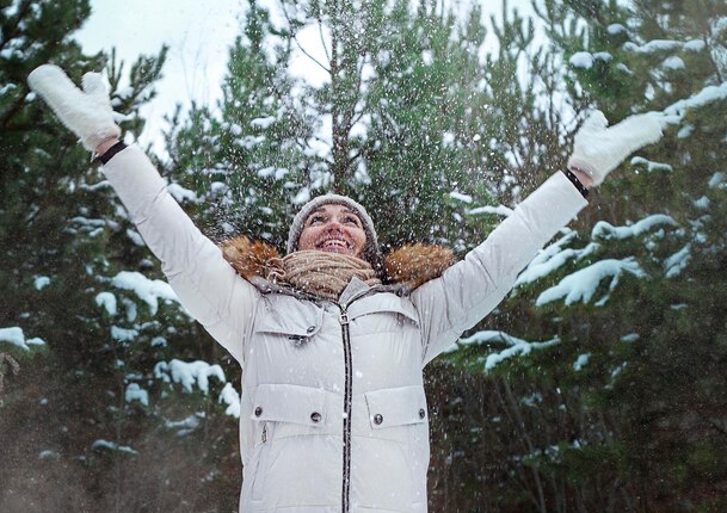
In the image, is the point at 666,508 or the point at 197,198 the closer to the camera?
the point at 666,508

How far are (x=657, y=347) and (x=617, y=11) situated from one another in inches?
95.0

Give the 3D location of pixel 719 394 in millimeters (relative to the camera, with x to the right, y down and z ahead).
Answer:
(2247, 871, 5256)

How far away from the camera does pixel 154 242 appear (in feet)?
5.90

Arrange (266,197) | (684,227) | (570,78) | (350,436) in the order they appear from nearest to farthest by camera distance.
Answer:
(350,436) < (684,227) < (570,78) < (266,197)

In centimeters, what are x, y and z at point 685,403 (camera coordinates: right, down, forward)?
(213, 97, 549)

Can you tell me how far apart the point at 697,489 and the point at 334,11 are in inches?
253

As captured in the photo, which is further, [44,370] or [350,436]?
[44,370]

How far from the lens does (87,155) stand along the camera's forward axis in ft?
29.0

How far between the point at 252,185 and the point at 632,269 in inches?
186

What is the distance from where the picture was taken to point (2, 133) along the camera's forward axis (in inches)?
300

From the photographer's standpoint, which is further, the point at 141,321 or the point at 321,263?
the point at 141,321

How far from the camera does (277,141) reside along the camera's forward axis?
9180 mm

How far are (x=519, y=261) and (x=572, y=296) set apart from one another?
11.2 feet

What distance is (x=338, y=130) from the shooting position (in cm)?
921

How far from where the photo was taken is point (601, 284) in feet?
17.5

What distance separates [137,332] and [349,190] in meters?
3.43

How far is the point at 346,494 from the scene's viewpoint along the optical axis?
171 centimetres

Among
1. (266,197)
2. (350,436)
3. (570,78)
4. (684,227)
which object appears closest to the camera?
(350,436)

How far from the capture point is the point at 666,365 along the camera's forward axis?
5545 millimetres

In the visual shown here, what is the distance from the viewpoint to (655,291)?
17.4 ft

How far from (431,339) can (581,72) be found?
385 centimetres

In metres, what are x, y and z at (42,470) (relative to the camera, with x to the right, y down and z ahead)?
(-4.03, 2.69, 10.45)
